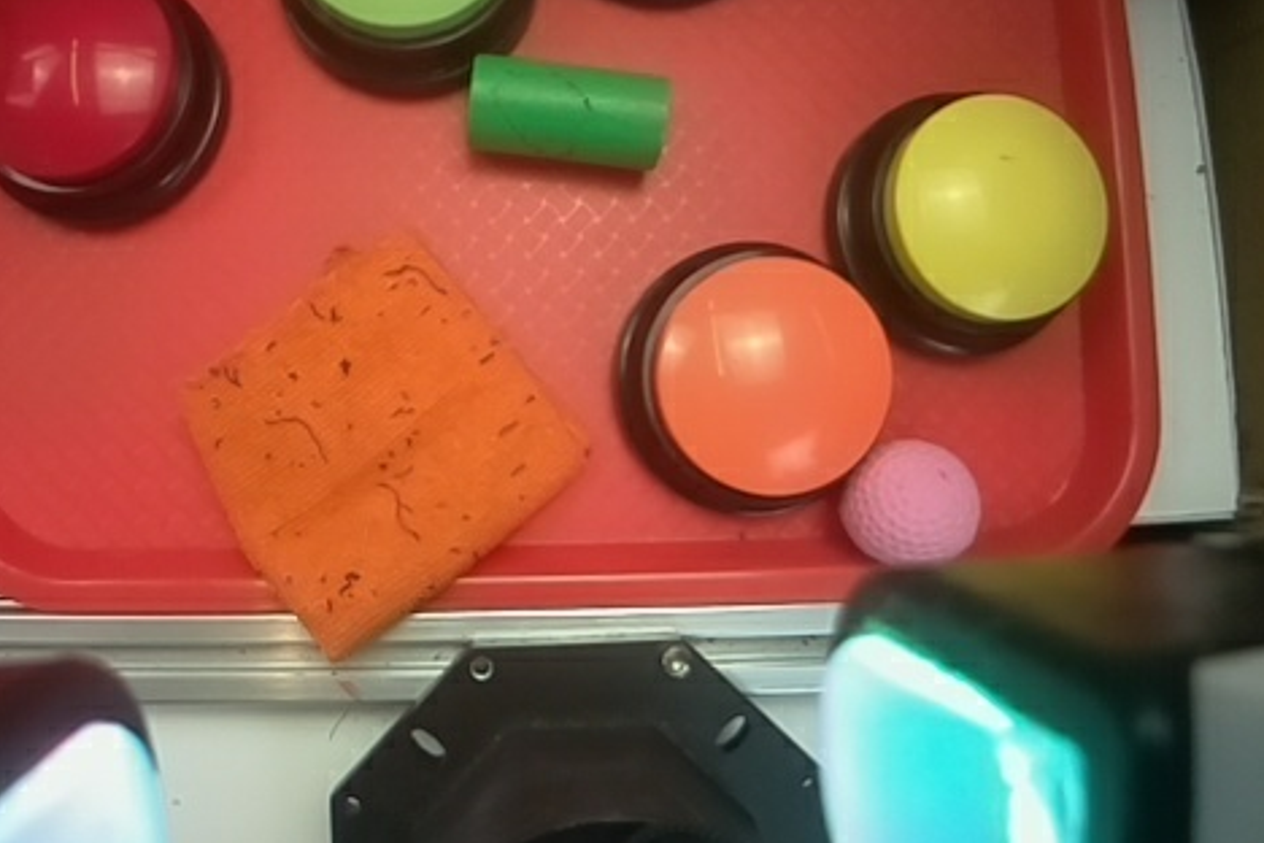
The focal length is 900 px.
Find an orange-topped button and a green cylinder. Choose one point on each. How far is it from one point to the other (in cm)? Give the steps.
Orange-topped button: pixel (768, 374), depth ≈ 27.0 cm
Green cylinder: pixel (565, 109), depth ≈ 27.7 cm
Gap across the image ≈ 10.3 cm
Depth gap = 27.7 - 27.0 = 0.7 cm
Total distance = √(gap across the image² + depth gap²) = √(10.3² + 0.7²) = 10.3 cm
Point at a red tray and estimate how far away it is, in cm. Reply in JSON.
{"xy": [762, 190], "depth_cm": 30.1}
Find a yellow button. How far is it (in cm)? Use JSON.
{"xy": [997, 214], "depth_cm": 26.6}
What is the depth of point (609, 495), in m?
0.295
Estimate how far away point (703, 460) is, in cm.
27.0
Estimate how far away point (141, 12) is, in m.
0.273
